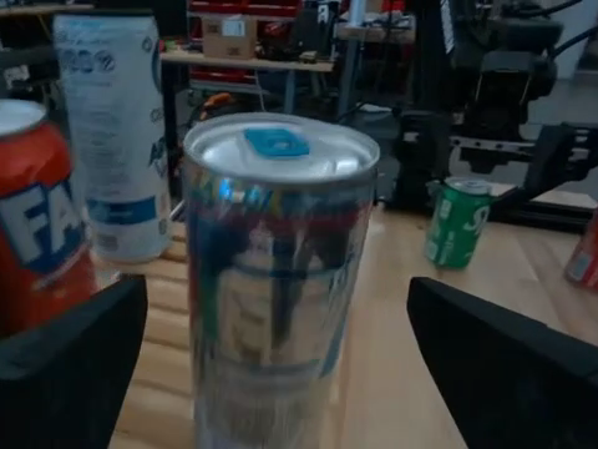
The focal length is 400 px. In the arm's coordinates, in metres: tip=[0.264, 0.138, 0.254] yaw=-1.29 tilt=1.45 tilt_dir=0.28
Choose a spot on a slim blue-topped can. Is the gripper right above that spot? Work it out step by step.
Slim blue-topped can: at (277, 268)
Spot straight below the gripper: (289, 300)
Offset right in the picture ≈ -0.004 m
Offset up in the picture ≈ -0.006 m (measured parallel to the ground, though from here the point appears above the landing spot)
Picture right, in the arm's axes = (cos(yaw), sin(yaw)) = (cos(-1.29), sin(-1.29)) = (0.277, -0.961)
Picture up, in the arm's axes = (-sin(yaw), cos(yaw)) = (0.961, 0.277)
Move = offset right · picture right + offset up · picture up = -0.004 · (0.277, -0.961) + (-0.006) · (0.961, 0.277) = (-0.007, 0.002) m
New position = tip + move = (0.264, 0.138) + (-0.007, 0.002) = (0.257, 0.140) m
Distance to move = √((-0.007)² + 0.002²) = 0.007 m
Lined up (within 0.02 m)? 0.007 < 0.02, so yes
